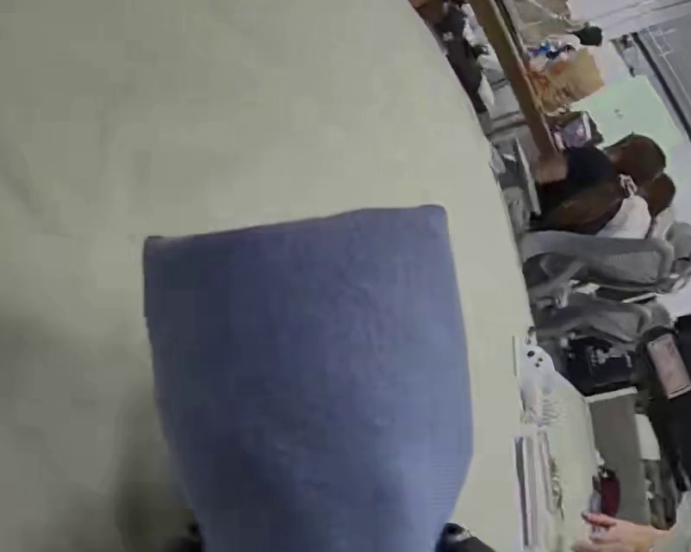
**Question:** Looking at this photo, what's the depth of the surface at 513,424? Answer in cm. Answer in JSON.
**Answer:** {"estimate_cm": 67.5}

**Question:** What's the as-the-crow-flies distance from the surface at 550,205 to the surface at 483,474? Answer in cm. Answer in JSON.
**Answer:** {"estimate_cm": 132.1}

**Question:** What is the depth value of the surface at 550,205? Answer in cm. Answer in JSON.
**Answer:** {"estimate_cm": 161.1}

**Question:** depth check: the surface at 121,415 vs the surface at 483,474, which is farther
Answer in JSON.
**Answer:** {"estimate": "surface at 483,474"}

**Question:** Measure the straight-line distance from the surface at 96,494 to the surface at 686,191. Answer in cm. Answer in JSON.
**Answer:** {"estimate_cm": 773.6}

**Question:** Give me the depth of the surface at 77,379. Answer in cm. Answer in JSON.
**Answer:** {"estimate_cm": 15.2}

